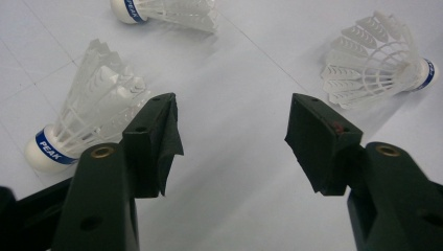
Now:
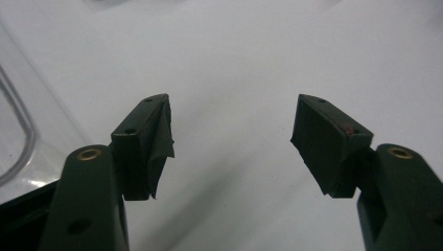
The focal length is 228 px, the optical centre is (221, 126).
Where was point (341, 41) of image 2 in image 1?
hidden
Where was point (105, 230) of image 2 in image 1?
on the gripper
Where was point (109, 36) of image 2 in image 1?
hidden
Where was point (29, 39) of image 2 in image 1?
out of view
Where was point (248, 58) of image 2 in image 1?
out of view
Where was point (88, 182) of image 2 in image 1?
on the gripper
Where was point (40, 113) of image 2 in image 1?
out of view
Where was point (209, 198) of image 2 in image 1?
out of view
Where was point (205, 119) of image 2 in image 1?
out of view
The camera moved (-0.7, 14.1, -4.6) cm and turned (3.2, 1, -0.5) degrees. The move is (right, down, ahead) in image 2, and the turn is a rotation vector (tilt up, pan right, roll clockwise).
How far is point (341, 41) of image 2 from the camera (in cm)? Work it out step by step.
In image 1: hidden, so can't triangulate
Estimated depth ≈ 19.7 cm
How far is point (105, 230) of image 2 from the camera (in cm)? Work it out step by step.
In image 1: it moves with the camera, so can't triangulate
Estimated depth ≈ 5.0 cm
